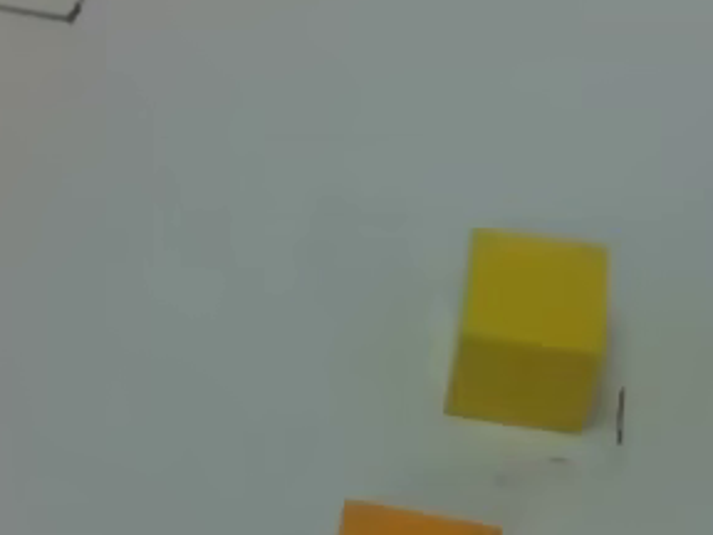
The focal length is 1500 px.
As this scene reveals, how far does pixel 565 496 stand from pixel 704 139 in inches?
6.53

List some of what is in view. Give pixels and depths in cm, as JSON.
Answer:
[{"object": "yellow cube", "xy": [528, 328], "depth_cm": 40.9}]

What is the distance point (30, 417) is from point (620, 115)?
0.234 meters

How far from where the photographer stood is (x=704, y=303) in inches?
18.71

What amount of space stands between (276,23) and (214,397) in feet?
0.555

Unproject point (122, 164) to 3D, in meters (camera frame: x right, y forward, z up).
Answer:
(-0.075, 0.493, 0.033)

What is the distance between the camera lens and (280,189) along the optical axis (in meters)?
0.492

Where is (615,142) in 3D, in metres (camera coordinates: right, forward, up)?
(0.089, 0.523, 0.043)

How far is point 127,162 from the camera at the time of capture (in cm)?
49.4

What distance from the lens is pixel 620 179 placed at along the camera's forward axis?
0.510 m

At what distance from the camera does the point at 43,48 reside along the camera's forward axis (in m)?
0.526

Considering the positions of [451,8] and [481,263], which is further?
[451,8]

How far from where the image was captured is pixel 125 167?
1.613 feet

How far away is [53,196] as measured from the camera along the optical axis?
0.480 meters

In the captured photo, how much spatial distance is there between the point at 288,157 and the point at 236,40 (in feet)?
0.195

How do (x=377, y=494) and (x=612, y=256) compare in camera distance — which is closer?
(x=377, y=494)

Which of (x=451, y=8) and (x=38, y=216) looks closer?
(x=38, y=216)

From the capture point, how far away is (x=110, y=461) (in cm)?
41.4
